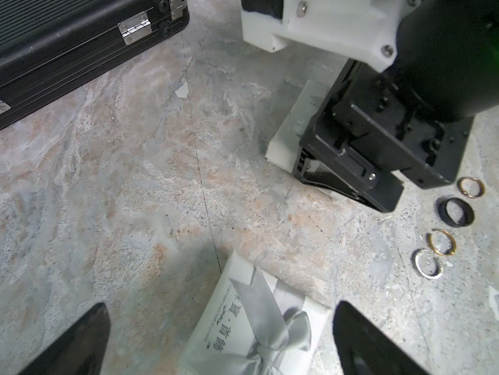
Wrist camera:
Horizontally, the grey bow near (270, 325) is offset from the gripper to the right.
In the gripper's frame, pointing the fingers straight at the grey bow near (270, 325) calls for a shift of 30 millimetres to the right and 58 millimetres down.
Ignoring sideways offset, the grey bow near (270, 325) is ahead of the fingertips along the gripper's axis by 31 millimetres.
